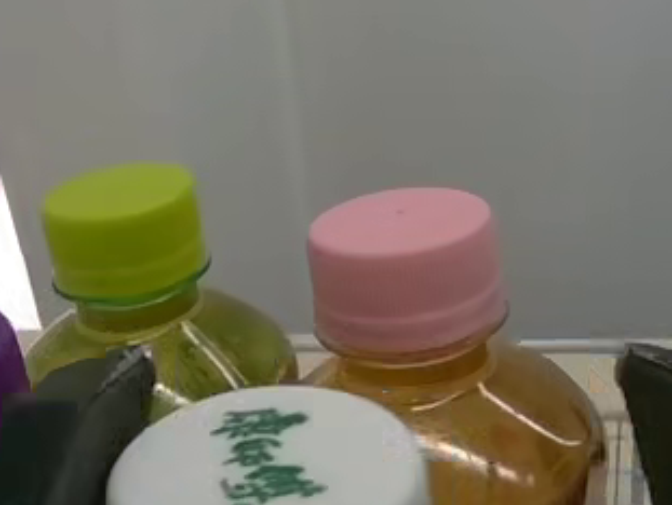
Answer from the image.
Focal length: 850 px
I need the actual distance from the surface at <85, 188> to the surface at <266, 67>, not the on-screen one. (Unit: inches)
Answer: 33 inches
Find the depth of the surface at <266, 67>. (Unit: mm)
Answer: 975 millimeters
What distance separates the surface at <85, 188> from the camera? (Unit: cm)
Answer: 15 centimeters
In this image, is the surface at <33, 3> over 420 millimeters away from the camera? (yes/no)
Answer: yes
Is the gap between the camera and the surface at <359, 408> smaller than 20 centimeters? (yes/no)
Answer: yes
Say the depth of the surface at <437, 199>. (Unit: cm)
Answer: 13 centimeters
